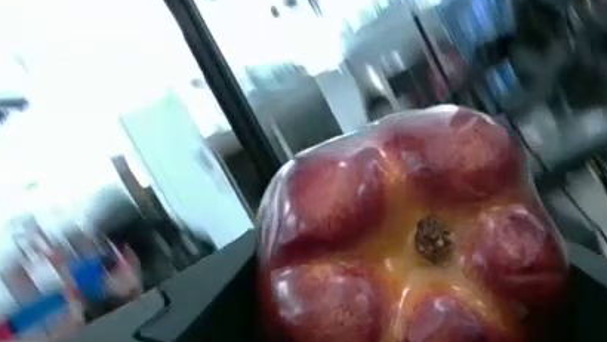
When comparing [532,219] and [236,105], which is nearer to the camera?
[532,219]

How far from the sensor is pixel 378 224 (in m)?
0.079

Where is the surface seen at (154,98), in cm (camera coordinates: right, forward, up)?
(-127.3, 432.9, 63.0)

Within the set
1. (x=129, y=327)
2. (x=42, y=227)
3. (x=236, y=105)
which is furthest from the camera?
(x=42, y=227)

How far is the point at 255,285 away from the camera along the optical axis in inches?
3.58

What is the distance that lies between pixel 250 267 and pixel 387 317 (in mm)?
28

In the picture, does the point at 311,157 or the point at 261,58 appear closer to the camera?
the point at 311,157

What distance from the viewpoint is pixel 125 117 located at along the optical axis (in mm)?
4228

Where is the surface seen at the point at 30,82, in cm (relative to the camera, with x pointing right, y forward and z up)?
(-201.2, 379.0, 66.1)

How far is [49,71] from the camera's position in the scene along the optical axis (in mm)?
3828

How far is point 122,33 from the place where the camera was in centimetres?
397.3

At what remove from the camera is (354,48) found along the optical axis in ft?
14.875

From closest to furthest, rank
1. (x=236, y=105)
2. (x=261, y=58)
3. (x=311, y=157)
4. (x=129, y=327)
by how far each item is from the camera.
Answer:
(x=129, y=327)
(x=311, y=157)
(x=236, y=105)
(x=261, y=58)

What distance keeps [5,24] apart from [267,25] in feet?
6.689

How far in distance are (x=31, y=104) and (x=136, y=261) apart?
4.683 feet

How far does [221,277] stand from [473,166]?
46mm

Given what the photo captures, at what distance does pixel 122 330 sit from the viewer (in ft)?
0.212

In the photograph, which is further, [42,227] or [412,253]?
[42,227]

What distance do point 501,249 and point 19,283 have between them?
4183 mm

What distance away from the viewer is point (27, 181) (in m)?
3.818

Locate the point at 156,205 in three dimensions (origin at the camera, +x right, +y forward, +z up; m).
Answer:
(-1.201, 4.134, -0.281)

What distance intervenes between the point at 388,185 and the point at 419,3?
4665mm

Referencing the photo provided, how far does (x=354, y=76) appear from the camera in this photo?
4.596 m
